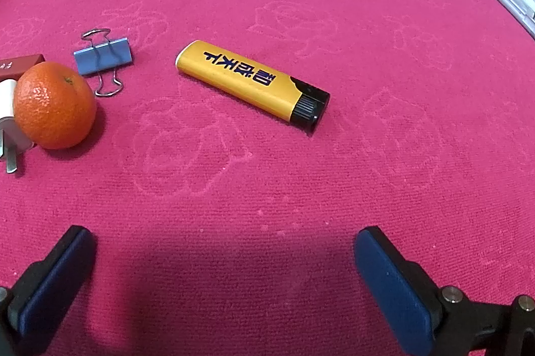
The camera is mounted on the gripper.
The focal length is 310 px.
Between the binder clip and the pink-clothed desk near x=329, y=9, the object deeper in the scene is the pink-clothed desk.
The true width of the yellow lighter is 21 millimetres.
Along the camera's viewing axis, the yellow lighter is 144 millimetres out.
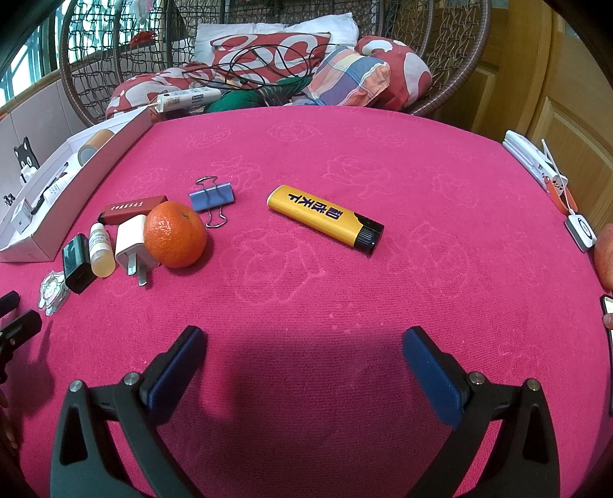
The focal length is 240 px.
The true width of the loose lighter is 21 millimetres.
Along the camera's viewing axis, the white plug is 115 millimetres out.
